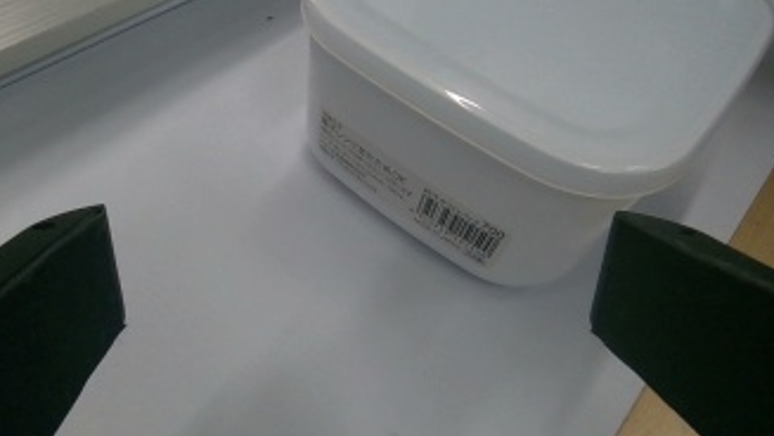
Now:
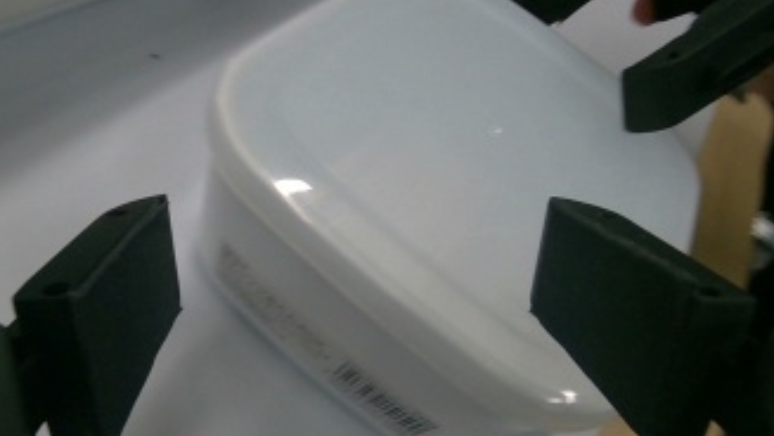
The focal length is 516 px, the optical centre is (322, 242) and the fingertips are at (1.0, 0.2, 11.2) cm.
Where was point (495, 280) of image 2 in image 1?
[552, 95]
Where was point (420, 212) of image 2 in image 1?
[477, 50]
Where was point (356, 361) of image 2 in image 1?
[431, 185]
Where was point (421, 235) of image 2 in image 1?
[478, 64]
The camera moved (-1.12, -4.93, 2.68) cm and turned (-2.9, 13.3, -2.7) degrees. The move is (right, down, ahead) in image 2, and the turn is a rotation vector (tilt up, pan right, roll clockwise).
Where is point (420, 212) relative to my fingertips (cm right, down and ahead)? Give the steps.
Match in image 1: (477, 50)
Lens distortion: small
Corrected for the turn = (477, 50) rotated by (2.9, -13.3, 2.7) degrees = (364, 33)
Parallax in y = 33 - 212 = -179 px
Pixels from centre = 33 - 242 = -209 px
Depth = (focal length × move down - pixels from centre × move ahead) / parallax = (516 × (-4.93) - (-209) × 2.68) / (-179) = (-2543.88 - (-560.12)) / (-179) = -1983.76 / (-179) = 11.1 cm
Right of the camera = (x - centre x) × depth / focal length = (420 - 322) × 11.1 / 516 = 2.1 cm
Down from the camera = (y - centre y) × depth / focal length = (212 - 242) × 11.1 / 516 = -0.6 cm
Offset = (right, down, depth) - fingertips = (2.1, -0.6, 11.1) - (1.0, 0.2, 11.2) = (1.1, -0.8, -0.1) cm
Would closing now pinch that exact spot? yes
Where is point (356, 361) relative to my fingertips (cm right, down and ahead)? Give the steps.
Match in image 1: (431, 185)
Lens distortion: small
Corrected for the turn = (431, 185) rotated by (2.9, -13.3, 2.7) degrees = (313, 162)
Parallax in y = 162 - 361 = -199 px
Pixels from centre = 162 - 242 = -80 px
Depth = (focal length × move down - pixels from centre × move ahead) / parallax = (516 × (-4.93) - (-80) × 2.68) / (-199) = (-2543.88 - (-214.4)) / (-199) = -2329.48 / (-199) = 11.7 cm
Right of the camera = (x - centre x) × depth / focal length = (356 - 322) × 11.7 / 516 = 0.8 cm
Down from the camera = (y - centre y) × depth / focal length = (361 - 242) × 11.7 / 516 = 2.7 cm
Offset = (right, down, depth) - fingertips = (0.8, 2.7, 11.7) - (1.0, 0.2, 11.2) = (-0.2, 2.5, 0.5) cm
Would closing now pinch that exact spot? no
